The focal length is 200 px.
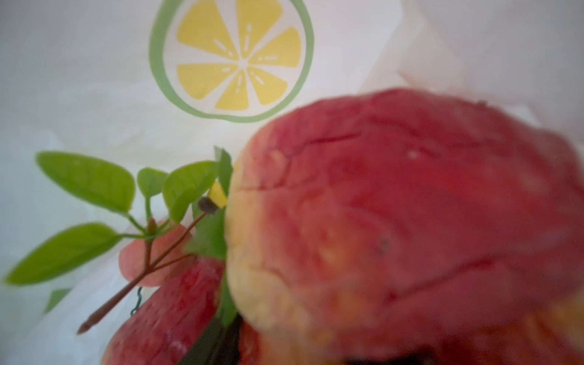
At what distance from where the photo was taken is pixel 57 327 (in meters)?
0.172

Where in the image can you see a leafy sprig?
(91, 186)

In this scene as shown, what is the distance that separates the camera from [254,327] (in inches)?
2.73

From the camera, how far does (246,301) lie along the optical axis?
7.3 centimetres

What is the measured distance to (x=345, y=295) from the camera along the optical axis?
0.066m

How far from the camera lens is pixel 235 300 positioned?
0.245ft

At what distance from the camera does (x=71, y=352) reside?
0.158 m

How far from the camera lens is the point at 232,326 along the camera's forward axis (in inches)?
2.57

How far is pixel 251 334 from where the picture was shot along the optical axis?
7.1 centimetres

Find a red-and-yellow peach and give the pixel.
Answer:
[411,221]

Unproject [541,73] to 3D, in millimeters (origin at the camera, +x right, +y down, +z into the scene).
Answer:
(121, -49, 102)

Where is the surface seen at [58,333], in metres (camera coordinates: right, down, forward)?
(-0.198, 0.120, 0.169)

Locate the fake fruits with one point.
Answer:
(164, 318)
